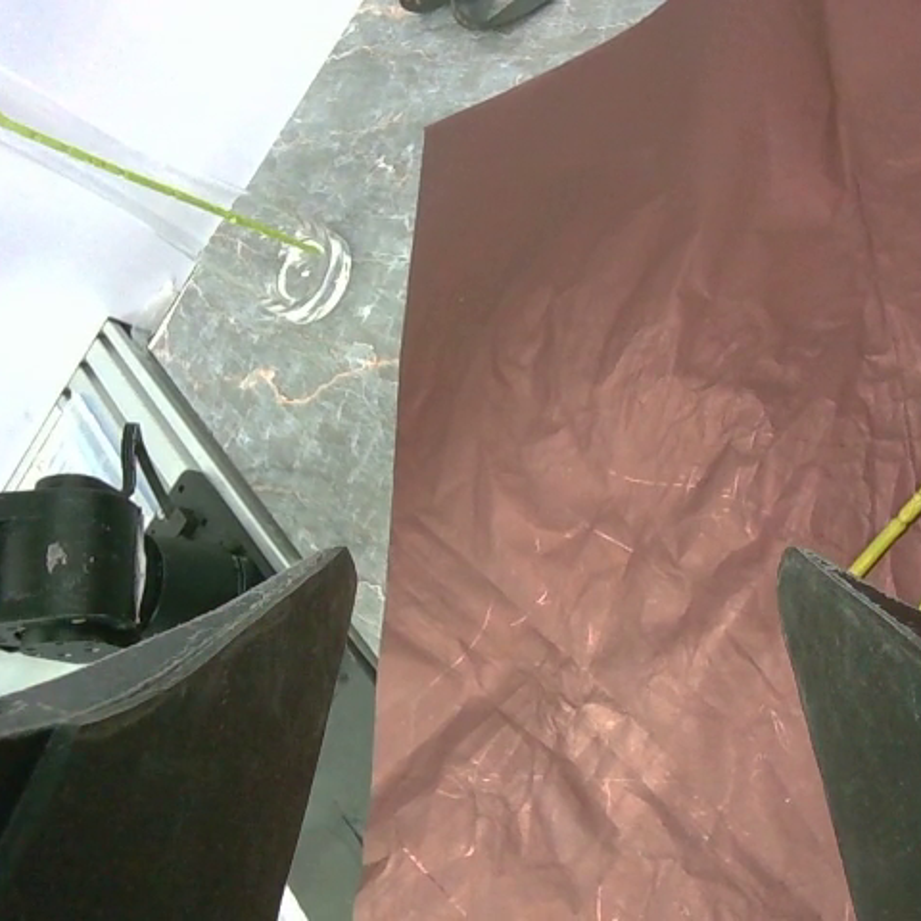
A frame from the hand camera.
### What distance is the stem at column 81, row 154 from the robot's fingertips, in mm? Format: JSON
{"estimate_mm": 406}

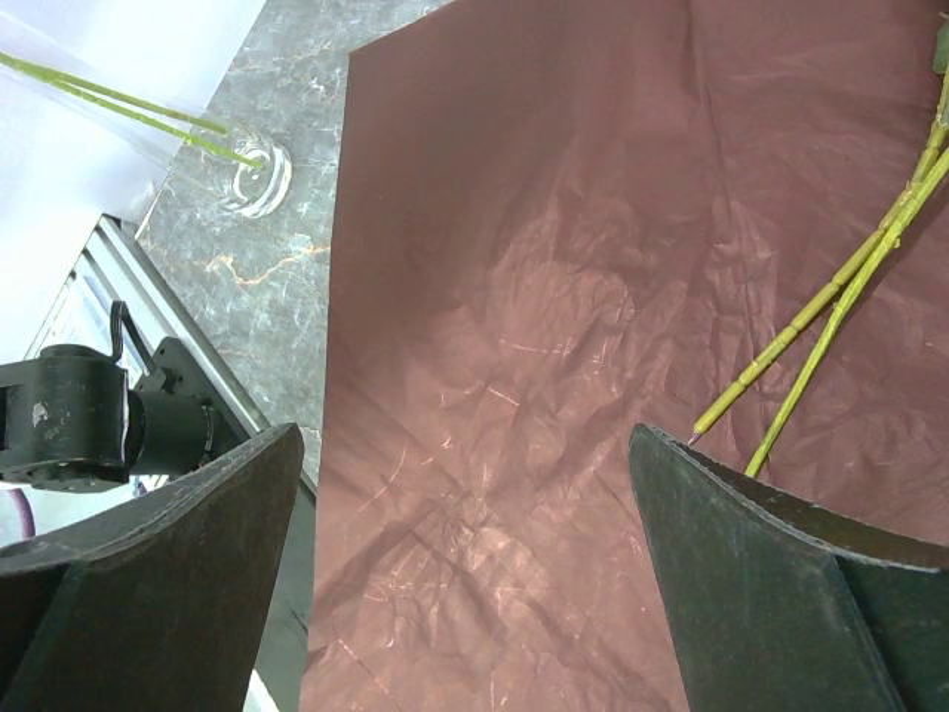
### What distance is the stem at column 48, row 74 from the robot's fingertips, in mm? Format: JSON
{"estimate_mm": 393}

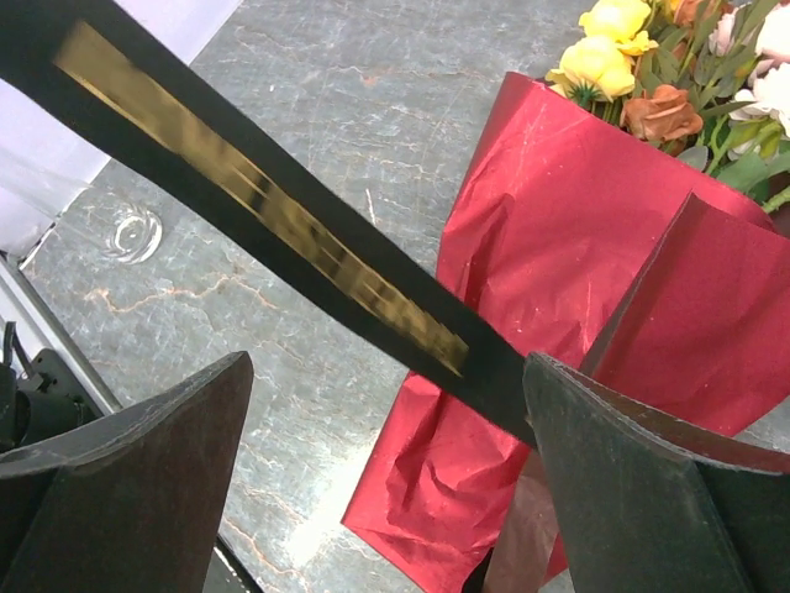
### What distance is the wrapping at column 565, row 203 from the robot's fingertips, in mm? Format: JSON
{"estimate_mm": 276}

